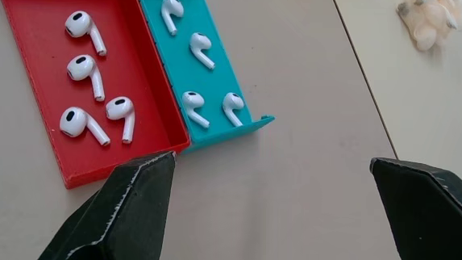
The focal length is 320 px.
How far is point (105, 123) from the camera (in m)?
0.208
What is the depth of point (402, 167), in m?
0.085
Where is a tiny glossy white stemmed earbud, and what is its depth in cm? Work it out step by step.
Pixel: (118, 108)
Edge pixels: (113, 99), (133, 132)
Size in the image = √((133 − 113)² + (132 − 99)²) = 39 px
Physical size ≈ 2.4 cm
Depth = focal length × physical size ÷ size in the image = 320 × 2.4 ÷ 39 = 19.7 cm
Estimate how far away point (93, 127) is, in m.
0.199
